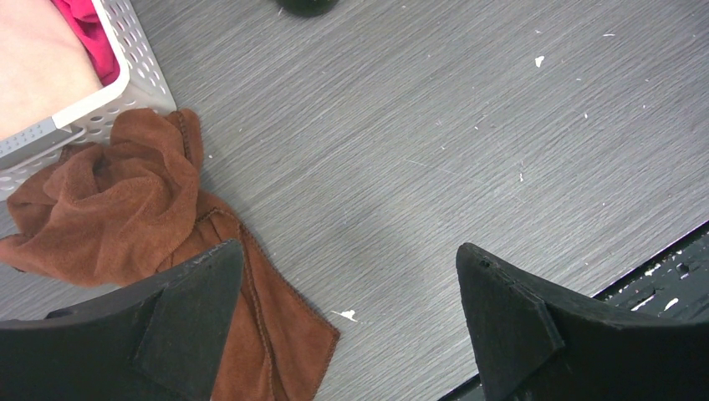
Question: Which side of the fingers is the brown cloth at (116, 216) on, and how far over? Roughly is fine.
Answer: 0.17 m left.

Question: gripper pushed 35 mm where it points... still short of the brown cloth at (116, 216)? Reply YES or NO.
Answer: YES.

